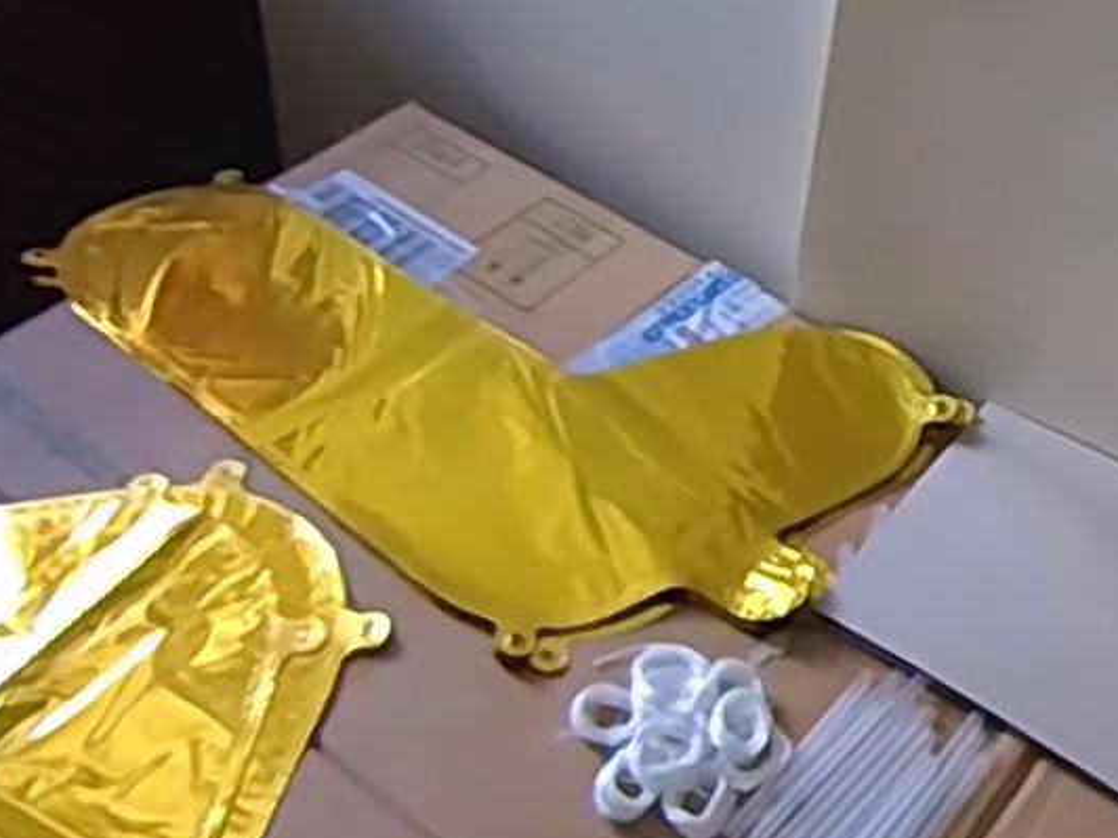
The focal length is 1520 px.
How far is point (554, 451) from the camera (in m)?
0.716
